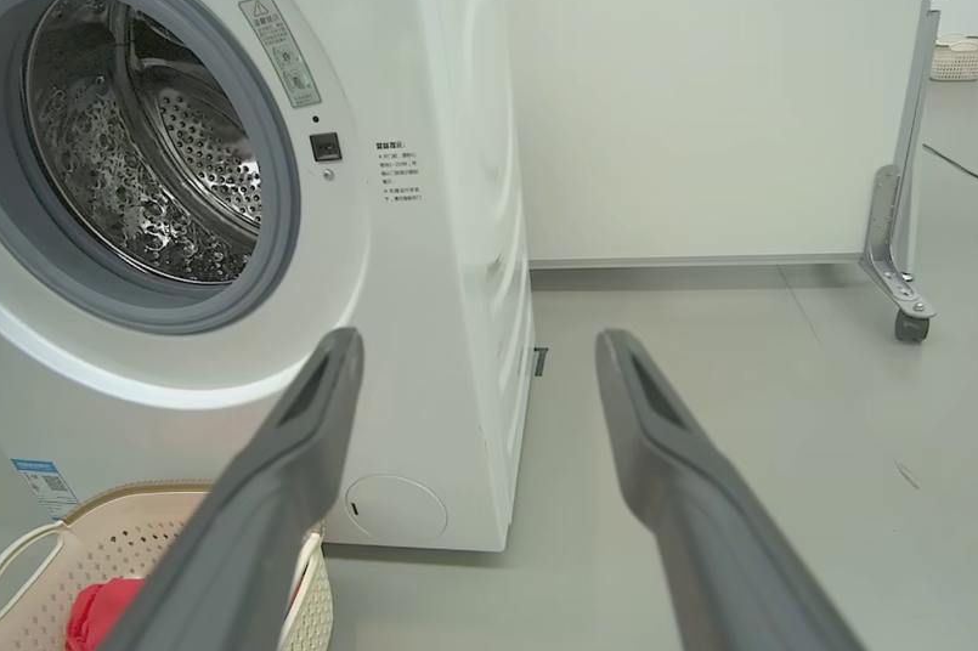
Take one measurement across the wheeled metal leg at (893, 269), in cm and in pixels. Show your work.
Actual size ≈ 26.5 cm
Endpoints: (874, 185), (910, 340)
Apparent size = sqrt((910 - 874)^2 + (340 - 185)^2) = 159 px
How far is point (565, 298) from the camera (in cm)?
119.9
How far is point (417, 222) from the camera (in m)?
0.464
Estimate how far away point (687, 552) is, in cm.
7.1
